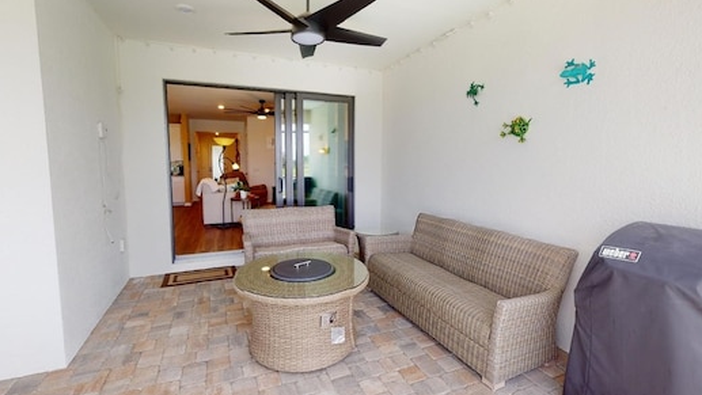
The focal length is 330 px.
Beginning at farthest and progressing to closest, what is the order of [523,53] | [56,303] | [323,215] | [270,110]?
[270,110]
[323,215]
[523,53]
[56,303]

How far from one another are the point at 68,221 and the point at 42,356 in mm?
878

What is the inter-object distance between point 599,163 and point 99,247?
398 centimetres

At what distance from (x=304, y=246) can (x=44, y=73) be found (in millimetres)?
2526

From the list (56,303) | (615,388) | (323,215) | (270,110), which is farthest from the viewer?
(270,110)

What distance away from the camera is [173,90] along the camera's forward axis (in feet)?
18.4

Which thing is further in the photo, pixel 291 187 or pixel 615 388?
pixel 291 187

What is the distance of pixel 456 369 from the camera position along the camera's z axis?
224cm

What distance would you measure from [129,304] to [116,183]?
4.08 feet

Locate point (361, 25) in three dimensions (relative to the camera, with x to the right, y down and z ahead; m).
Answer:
(0.10, -1.68, 3.16)

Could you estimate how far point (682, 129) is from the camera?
5.83 feet

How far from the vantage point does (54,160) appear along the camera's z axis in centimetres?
209

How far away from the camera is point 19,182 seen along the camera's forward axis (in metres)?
1.96

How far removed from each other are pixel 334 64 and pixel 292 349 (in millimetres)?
3657

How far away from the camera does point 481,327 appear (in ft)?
6.83

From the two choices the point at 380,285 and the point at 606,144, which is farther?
the point at 380,285

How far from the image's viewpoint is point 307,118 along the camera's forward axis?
458 centimetres

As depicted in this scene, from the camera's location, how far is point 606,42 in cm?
208

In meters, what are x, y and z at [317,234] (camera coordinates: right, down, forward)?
(-0.42, 0.45, 4.02)

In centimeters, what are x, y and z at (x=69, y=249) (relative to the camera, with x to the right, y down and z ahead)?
(-199, 36, 229)

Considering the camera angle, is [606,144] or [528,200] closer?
[606,144]

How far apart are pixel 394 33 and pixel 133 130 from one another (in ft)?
10.1

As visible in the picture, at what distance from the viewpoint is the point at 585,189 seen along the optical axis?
224 centimetres
